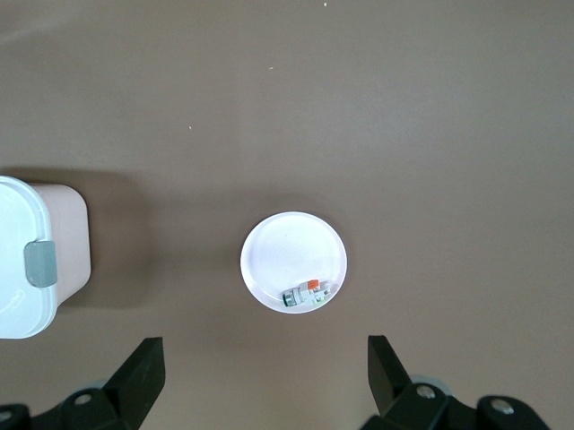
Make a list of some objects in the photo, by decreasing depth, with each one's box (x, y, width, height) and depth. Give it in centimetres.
white plate: [240, 211, 107, 103]; 61.5 cm
white plastic container: [0, 176, 91, 163]; 47.9 cm

